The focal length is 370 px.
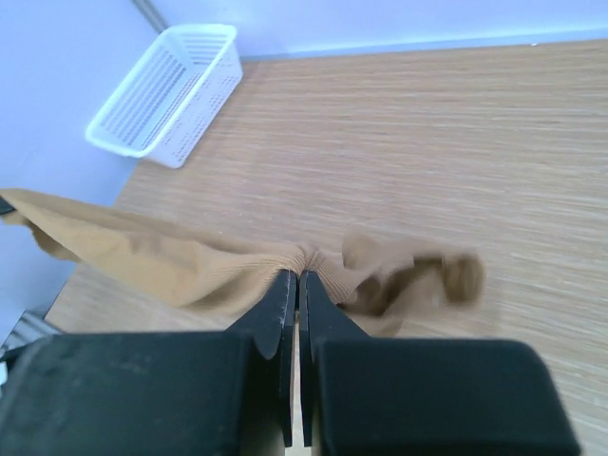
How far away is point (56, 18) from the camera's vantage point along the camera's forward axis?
0.751 metres

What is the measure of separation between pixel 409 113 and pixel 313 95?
20.1 cm

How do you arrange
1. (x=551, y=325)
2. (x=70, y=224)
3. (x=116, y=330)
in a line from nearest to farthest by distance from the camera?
(x=70, y=224) < (x=551, y=325) < (x=116, y=330)

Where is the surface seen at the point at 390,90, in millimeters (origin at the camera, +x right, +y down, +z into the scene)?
(147, -236, 638)

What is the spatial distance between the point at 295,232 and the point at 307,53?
431 mm

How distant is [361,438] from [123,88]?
1.002 meters

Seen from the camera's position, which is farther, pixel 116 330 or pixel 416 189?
pixel 116 330

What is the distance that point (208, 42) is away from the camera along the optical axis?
86.7cm

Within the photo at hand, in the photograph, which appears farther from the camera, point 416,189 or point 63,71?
point 63,71

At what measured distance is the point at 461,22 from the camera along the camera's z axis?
623 millimetres

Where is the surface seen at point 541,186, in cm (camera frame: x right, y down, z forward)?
(30.2, -5.2, 47.1)

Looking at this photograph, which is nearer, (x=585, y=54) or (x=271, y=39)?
(x=585, y=54)

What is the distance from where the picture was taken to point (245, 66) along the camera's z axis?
83.8cm

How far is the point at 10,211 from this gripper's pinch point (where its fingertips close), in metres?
0.325

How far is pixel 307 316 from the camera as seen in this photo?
0.090m

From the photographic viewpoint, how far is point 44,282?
82.0 cm

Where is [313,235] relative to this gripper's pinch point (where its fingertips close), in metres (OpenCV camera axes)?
(0.015, -0.006, 0.426)

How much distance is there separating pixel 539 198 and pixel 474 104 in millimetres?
182

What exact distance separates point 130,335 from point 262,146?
69.0 cm

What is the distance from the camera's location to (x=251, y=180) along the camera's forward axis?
2.219 feet

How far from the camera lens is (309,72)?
2.436 feet

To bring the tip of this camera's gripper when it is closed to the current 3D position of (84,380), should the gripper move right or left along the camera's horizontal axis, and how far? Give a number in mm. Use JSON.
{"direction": "left", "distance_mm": 16}

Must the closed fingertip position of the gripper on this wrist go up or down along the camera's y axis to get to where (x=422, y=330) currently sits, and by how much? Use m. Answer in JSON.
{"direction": "down", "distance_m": 0.107}

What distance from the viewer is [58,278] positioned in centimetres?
84.4

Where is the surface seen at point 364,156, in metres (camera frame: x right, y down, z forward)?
(0.095, -0.115, 0.600)

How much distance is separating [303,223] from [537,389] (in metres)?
0.561

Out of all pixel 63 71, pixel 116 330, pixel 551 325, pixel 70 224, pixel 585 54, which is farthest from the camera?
pixel 63 71
